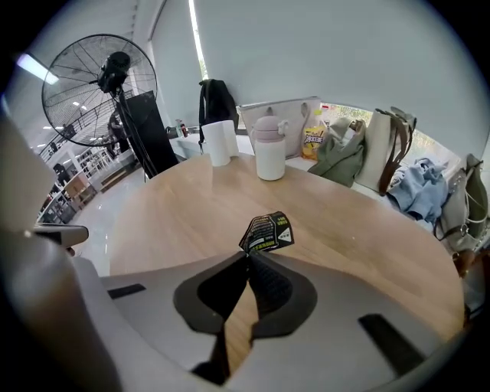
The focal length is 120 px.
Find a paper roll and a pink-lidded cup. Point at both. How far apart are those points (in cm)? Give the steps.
Paper roll: at (220, 143), depth ≈ 32.6 cm
Pink-lidded cup: at (268, 154), depth ≈ 22.7 cm
Difference in the image plane ≈ 14.4 cm
Depth difference = 32.6 − 22.7 = 9.9 cm
Straight-line distance = √(difference in the image plane² + depth difference²) = √(14.4² + 9.9²) = 17.5 cm
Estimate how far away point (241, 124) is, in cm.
80.6
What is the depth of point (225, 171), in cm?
33.6
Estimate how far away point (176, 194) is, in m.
0.279
